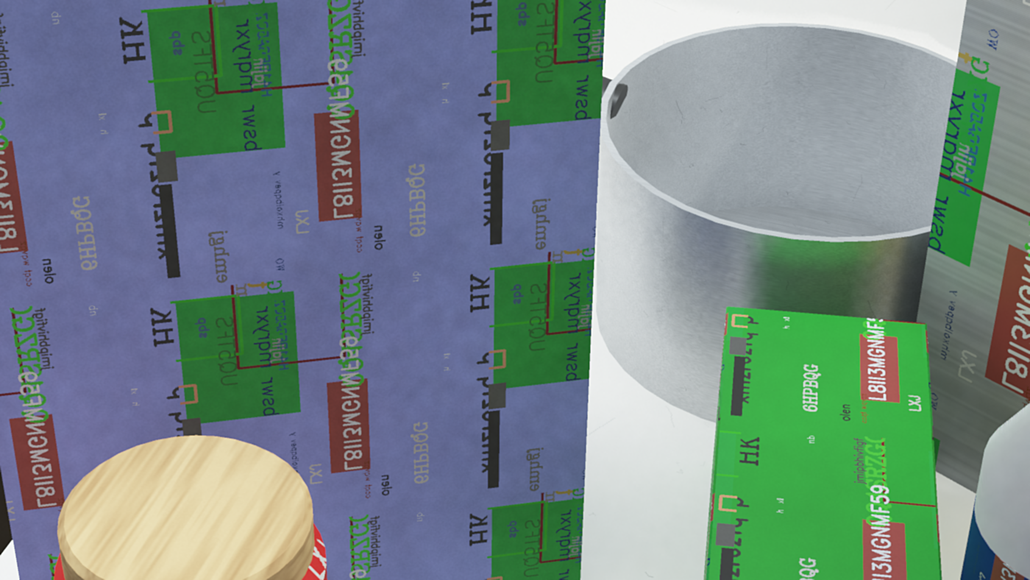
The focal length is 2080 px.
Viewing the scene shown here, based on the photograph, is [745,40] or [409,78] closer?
[409,78]

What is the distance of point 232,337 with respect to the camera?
25.81 inches

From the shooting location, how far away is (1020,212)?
72.1 cm

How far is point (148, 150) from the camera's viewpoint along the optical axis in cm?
61.1

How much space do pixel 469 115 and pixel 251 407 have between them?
124 millimetres

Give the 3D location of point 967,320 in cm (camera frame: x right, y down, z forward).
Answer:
(16.5, 1.1, 75.9)

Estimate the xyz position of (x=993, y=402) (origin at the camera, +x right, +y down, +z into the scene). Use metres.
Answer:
(0.176, 0.042, 0.766)

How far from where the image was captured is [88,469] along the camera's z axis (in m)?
0.674

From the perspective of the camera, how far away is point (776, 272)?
2.539ft

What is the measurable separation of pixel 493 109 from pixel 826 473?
169 millimetres

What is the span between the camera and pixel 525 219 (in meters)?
0.652

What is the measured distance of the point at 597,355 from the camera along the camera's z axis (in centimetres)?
86.1

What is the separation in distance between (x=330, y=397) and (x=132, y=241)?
0.089 meters

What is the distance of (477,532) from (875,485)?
5.49 inches

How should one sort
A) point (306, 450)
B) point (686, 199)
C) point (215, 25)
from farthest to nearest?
point (686, 199)
point (306, 450)
point (215, 25)

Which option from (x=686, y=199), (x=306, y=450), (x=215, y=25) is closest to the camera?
(x=215, y=25)

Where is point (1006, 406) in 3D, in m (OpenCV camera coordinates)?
(0.180, 0.043, 0.763)

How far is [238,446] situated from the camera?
1.918ft

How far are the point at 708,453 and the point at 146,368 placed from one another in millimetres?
250

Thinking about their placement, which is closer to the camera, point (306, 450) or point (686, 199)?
point (306, 450)

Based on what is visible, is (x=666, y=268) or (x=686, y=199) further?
(x=686, y=199)

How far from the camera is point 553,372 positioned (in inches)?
27.16

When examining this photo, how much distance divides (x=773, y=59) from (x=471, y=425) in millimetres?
286
